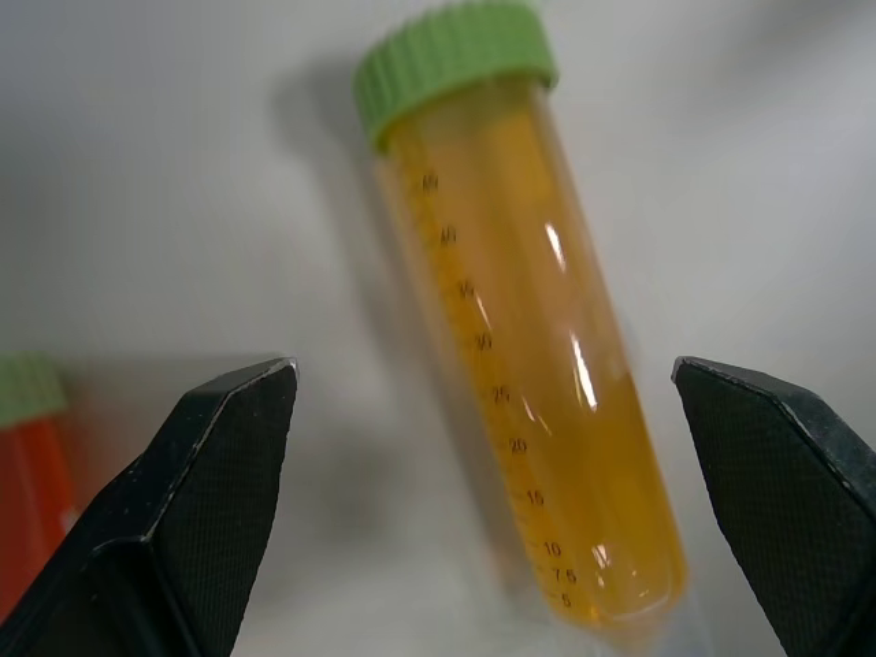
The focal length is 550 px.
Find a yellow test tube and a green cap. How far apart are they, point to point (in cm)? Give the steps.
Yellow test tube: pixel (452, 92), depth ≈ 8.6 cm
Green cap: pixel (463, 44), depth ≈ 8.4 cm
Difference in the image plane ≈ 0.7 cm
Depth difference = 8.6 - 8.4 = 0.2 cm
Straight-line distance = sqrt(difference in the image plane^2 + depth difference^2) = sqrt(0.7^2 + 0.2^2) = 0.7 cm
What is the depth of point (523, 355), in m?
0.093
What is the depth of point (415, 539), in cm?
11.3
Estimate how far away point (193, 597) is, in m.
0.062
